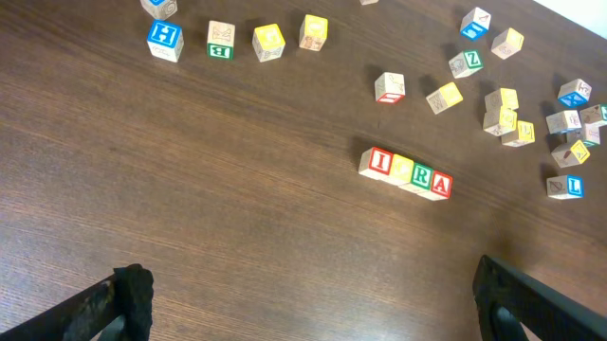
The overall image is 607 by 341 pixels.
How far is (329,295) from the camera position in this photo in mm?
369

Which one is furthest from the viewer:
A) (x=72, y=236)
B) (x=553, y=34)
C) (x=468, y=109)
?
(x=553, y=34)

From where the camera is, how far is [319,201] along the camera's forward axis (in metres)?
0.388

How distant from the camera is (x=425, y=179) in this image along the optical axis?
0.401 m

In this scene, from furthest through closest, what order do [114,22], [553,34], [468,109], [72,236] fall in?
[553,34]
[468,109]
[114,22]
[72,236]

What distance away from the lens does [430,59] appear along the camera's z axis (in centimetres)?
48.3

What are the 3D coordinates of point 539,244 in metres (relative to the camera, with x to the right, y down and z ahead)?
(0.361, 0.114, 0.468)

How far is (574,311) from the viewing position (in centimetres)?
6.4

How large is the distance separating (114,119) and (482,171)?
1.650ft

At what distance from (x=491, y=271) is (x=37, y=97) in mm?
428

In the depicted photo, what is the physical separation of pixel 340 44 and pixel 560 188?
0.407 m

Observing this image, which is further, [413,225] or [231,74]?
[413,225]

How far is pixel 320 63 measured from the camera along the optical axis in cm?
42.7

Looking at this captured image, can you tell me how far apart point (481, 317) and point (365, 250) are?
0.310 meters

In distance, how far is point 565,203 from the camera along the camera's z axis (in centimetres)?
49.9

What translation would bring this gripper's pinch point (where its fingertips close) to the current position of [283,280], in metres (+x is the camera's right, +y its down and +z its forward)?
(-0.023, 0.094, 0.263)

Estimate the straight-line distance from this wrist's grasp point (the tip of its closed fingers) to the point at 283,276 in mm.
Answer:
280

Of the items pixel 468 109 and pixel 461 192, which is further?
pixel 468 109

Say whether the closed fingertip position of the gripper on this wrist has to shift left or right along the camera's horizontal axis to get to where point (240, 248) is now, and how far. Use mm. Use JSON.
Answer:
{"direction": "left", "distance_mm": 72}

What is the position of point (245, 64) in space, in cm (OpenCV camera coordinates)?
(-7.6, -13.7, 39.6)

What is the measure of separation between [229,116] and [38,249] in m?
0.237

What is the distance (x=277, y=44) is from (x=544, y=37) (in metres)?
0.524

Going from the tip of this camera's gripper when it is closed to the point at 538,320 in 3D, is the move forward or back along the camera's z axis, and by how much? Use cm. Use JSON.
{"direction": "back", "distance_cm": 2.7}

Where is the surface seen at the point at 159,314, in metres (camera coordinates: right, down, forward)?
(-0.150, 0.149, 0.319)

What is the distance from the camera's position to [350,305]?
0.374 meters

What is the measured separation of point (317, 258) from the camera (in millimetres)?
374
